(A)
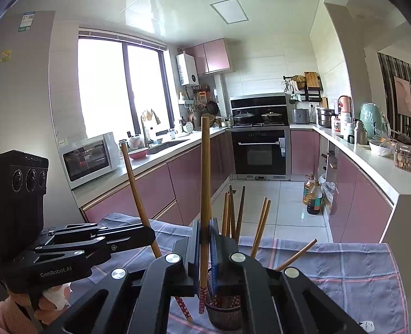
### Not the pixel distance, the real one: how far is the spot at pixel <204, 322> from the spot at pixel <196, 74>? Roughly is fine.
About 3.0 metres.

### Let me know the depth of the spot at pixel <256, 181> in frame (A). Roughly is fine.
About 2.5 metres.

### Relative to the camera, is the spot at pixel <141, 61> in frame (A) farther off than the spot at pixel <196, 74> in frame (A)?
No.

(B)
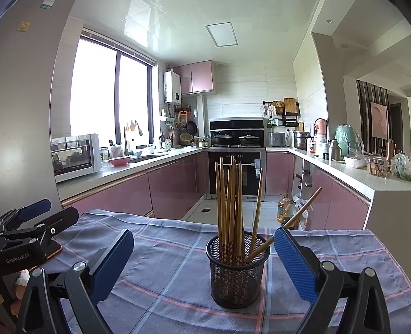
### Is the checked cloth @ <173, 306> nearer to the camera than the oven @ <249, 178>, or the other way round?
The checked cloth.

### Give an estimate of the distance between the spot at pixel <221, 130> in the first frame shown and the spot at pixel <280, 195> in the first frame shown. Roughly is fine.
About 1.1 metres.

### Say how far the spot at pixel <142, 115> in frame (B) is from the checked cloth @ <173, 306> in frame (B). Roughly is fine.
About 2.4 metres.

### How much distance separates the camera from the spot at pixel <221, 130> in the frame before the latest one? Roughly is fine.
About 2.3 metres.

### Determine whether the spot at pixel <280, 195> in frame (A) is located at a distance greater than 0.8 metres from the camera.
Yes.

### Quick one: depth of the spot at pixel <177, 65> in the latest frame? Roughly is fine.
About 2.7 metres.

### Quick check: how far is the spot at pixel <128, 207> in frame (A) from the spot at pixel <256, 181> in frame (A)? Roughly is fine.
About 2.0 metres.

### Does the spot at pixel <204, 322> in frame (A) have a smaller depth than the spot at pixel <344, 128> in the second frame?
Yes.

